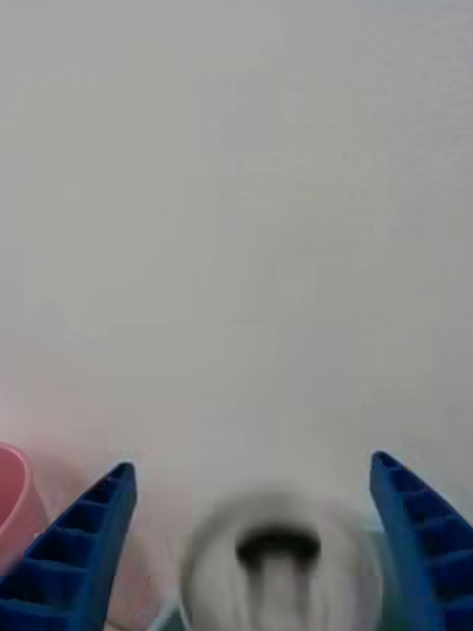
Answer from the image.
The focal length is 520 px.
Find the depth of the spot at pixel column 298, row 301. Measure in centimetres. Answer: About 21.1 centimetres
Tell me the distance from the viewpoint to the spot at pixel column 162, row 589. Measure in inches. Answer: About 15.4 inches
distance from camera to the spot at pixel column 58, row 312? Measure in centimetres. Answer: About 29.8 centimetres
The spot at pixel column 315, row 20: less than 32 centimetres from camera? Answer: Yes
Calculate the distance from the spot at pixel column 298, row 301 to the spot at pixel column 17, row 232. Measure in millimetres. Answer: About 166 millimetres
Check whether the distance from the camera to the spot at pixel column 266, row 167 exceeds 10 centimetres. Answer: Yes
